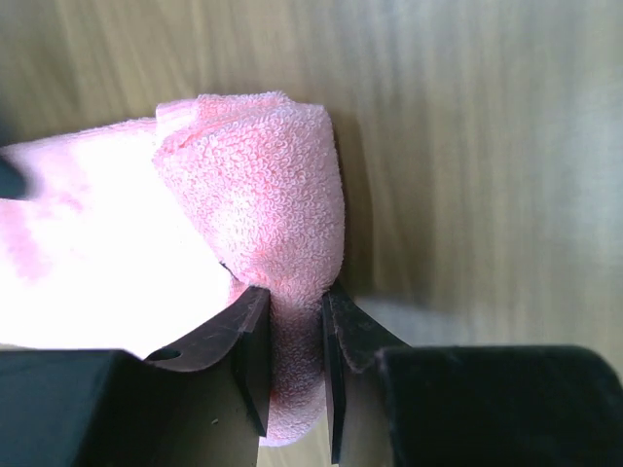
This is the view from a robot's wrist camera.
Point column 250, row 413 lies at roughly 10cm from the camera.
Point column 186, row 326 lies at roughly 18cm from the camera.
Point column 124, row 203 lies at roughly 16cm from the camera.
